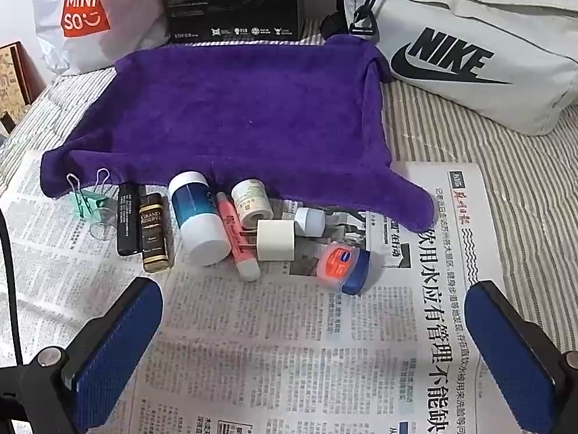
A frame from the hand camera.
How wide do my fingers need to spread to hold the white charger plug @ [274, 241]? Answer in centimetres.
2.8 centimetres
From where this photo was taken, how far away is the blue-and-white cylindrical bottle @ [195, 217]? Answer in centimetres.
26.2 centimetres
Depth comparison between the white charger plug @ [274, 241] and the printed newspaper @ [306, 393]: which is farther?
The white charger plug
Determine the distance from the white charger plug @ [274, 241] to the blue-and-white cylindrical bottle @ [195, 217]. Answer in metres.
0.065 metres
